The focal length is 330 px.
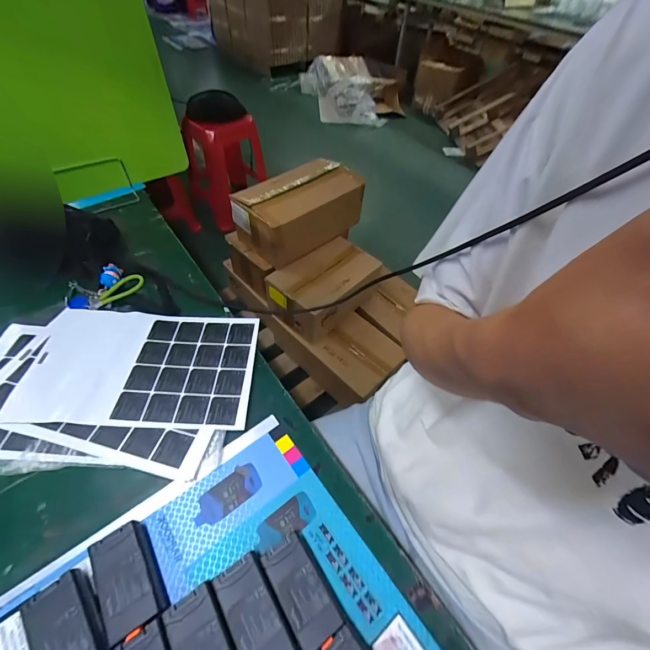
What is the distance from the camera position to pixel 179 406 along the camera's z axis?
0.433 metres

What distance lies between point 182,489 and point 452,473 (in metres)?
0.300

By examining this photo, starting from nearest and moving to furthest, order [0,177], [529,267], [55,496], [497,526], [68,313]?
[529,267] < [497,526] < [55,496] < [68,313] < [0,177]

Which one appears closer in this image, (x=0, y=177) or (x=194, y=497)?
(x=194, y=497)

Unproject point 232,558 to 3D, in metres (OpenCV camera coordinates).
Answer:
(-0.097, 0.244, 0.340)

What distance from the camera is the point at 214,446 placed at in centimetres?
40.4

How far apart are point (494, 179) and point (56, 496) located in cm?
55.2

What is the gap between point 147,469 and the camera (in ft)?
1.257

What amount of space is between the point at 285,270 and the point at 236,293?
0.378 metres

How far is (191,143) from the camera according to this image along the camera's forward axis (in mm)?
1599

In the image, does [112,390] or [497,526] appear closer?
[497,526]

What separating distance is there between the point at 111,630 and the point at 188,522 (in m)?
0.096

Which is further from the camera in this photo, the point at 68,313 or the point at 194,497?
the point at 68,313

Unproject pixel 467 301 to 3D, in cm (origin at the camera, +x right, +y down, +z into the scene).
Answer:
(13.8, -2.3, 31.5)

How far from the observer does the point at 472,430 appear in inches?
12.53

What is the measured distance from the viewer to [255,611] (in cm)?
29.8

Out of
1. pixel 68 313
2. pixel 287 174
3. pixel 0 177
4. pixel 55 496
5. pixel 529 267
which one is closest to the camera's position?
pixel 529 267

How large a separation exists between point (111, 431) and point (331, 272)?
79.2 cm

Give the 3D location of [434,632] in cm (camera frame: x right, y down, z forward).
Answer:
(10.5, 29.6, 31.4)

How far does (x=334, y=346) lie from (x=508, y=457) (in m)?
0.792

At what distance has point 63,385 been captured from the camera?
43.5 centimetres

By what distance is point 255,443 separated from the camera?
413 mm

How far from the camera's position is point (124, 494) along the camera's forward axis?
0.367 m
